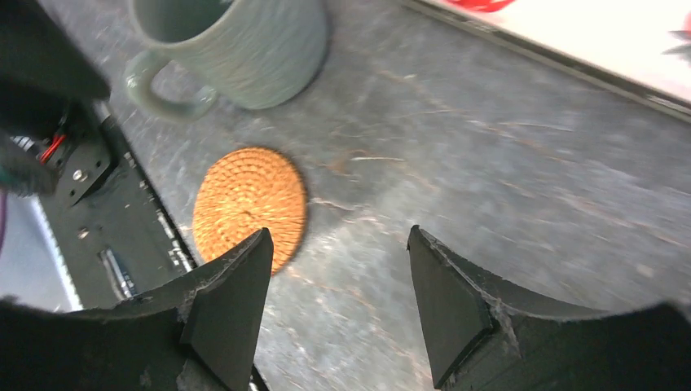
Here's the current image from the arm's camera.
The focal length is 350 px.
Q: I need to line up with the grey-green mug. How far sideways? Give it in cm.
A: 5.3 cm to the left
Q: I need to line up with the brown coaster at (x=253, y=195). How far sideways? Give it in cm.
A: 6.5 cm to the left
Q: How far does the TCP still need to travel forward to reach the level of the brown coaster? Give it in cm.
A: 8.3 cm
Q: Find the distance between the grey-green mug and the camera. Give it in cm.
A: 20.1 cm
